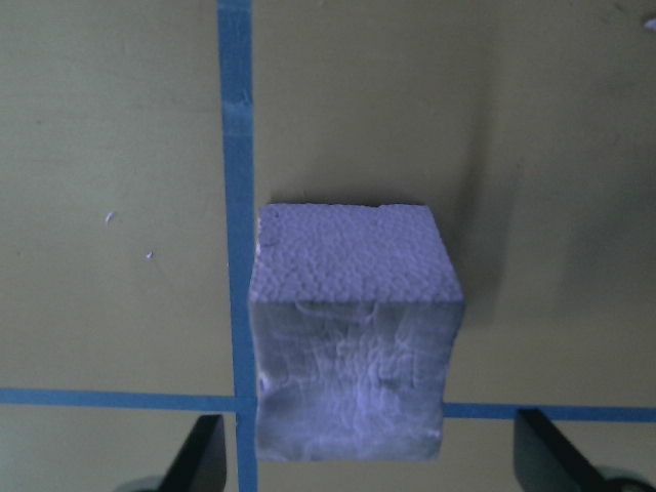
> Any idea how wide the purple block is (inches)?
2.2
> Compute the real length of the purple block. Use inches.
3.2
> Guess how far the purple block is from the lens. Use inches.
5.0
